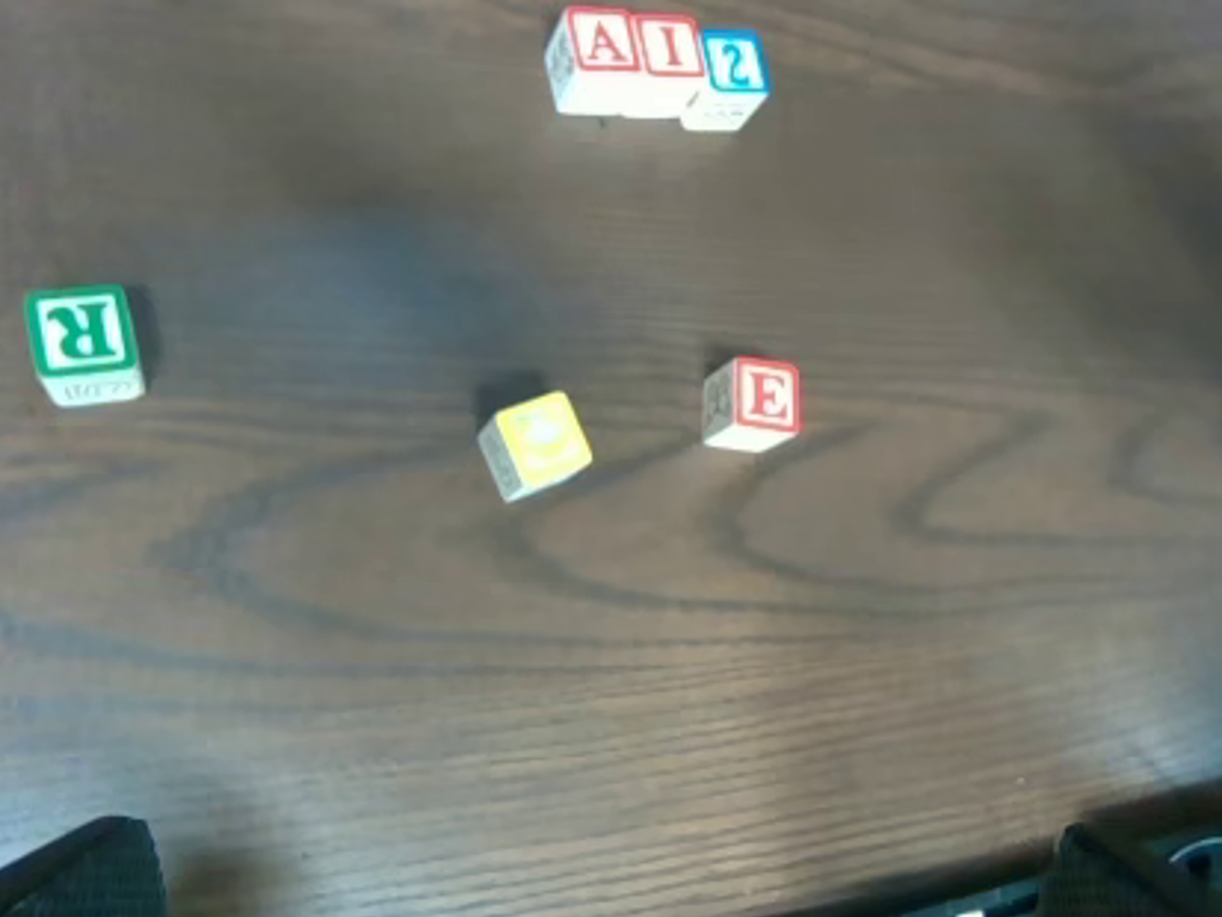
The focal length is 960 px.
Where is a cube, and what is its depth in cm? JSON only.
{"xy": [537, 448], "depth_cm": 35.6}
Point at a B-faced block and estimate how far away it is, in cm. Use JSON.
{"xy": [596, 72], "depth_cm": 39.3}
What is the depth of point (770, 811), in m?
0.398
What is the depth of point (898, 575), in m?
0.438
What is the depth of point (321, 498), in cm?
35.6
